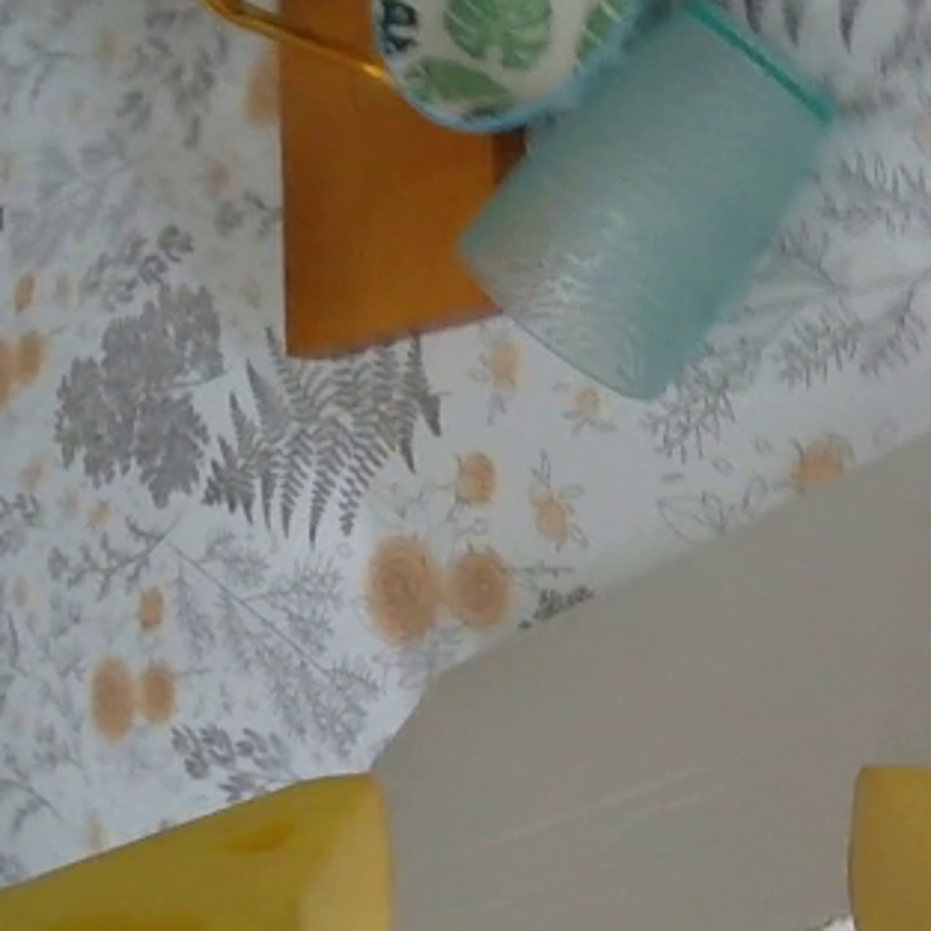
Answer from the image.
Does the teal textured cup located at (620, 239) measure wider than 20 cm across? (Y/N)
N
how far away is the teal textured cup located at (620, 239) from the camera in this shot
~31.1 cm
